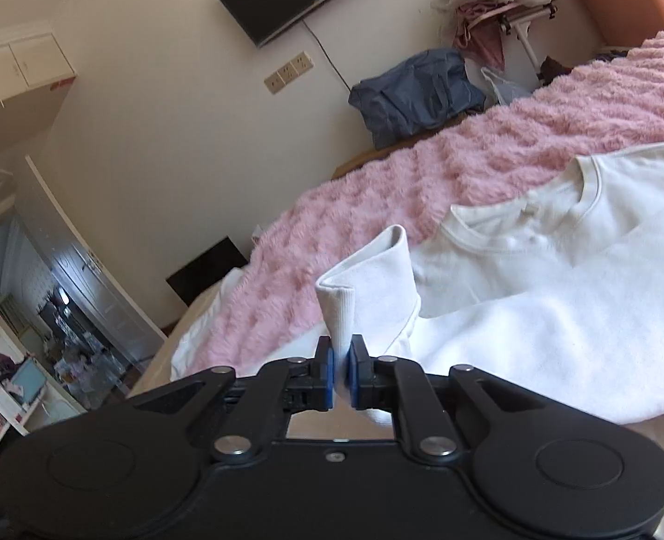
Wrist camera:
Input: I'd like to know how much farther the spot at pixel (151,343) is than the spot at pixel (77,132) from where the camera is. Roughly is fine.
Output: 0.7 m
Input: What's the distance to the spot at pixel (188,229) from the camera position? Roughly is fine.
Output: 2.1 m
Input: Could you estimate how far the spot at pixel (228,56) is from the camera? Roughly is fine.
Output: 1.5 m
